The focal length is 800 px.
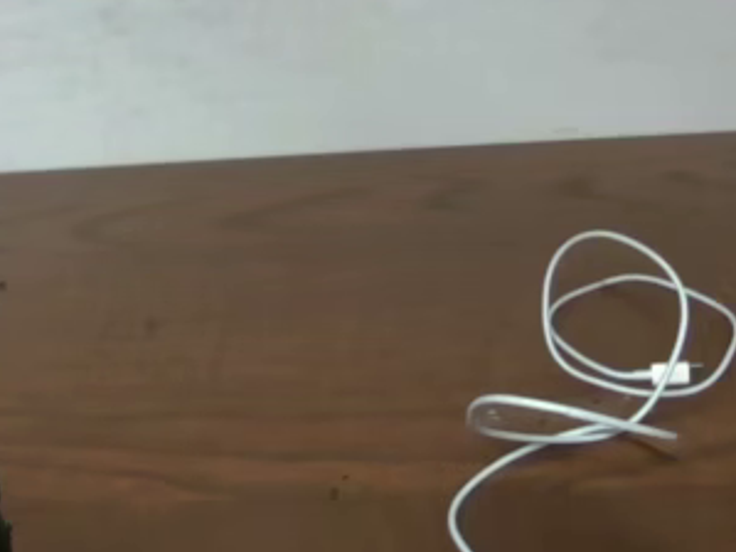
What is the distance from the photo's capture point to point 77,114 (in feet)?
2.032

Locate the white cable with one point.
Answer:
(451, 516)

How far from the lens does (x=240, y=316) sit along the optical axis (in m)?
0.438

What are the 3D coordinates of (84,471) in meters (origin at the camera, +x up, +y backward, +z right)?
(-0.085, -0.350, -0.122)

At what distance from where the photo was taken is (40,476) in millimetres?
349

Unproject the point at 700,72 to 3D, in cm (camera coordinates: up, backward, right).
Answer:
(15.0, -58.1, 24.7)

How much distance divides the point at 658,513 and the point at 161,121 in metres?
0.468

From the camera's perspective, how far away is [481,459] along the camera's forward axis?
0.331 m

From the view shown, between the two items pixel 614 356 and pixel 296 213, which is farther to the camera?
pixel 296 213

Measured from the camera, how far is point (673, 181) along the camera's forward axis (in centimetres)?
52.5

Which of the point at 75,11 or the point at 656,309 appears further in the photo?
the point at 75,11

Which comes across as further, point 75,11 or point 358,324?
point 75,11

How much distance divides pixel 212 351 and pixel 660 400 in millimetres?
219

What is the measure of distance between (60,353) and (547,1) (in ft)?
1.300

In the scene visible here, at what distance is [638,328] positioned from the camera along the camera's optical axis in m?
0.394

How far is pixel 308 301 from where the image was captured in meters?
0.446

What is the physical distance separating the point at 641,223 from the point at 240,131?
310mm

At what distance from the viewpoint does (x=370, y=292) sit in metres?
0.447
